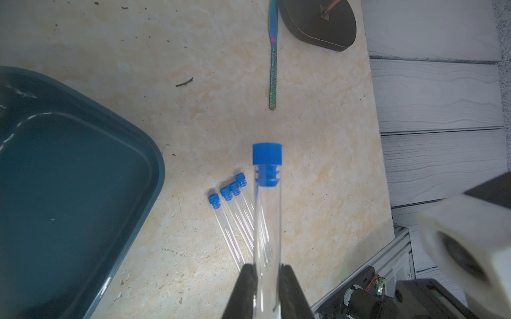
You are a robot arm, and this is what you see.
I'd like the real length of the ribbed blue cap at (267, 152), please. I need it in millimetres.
13 millimeters
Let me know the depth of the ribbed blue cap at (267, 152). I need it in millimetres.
79 millimeters
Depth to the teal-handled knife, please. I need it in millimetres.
344 millimeters
